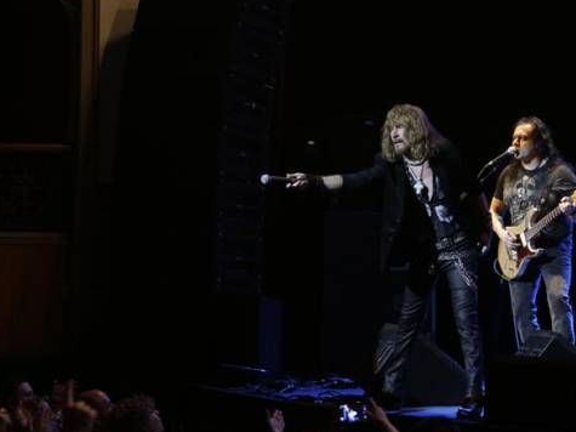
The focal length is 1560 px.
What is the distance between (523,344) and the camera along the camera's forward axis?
28.5ft

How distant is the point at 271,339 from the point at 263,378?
0.89 ft

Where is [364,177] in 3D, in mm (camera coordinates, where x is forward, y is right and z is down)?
(8987, 438, -219)

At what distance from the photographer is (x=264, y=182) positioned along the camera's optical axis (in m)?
9.47

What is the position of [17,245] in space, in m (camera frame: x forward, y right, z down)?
(11.17, -1.95, 0.21)

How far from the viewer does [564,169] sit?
8.84 meters

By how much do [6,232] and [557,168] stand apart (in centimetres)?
423

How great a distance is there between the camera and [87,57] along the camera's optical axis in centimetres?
1120

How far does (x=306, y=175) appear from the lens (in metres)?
8.99

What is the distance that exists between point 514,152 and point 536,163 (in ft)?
0.46

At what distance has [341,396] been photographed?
923 centimetres

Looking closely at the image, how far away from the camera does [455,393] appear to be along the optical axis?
9.20 metres

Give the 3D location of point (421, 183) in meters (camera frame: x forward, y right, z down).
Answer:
(8.74, 0.74, -0.18)

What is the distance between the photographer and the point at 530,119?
8.94m

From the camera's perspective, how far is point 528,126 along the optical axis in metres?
8.87
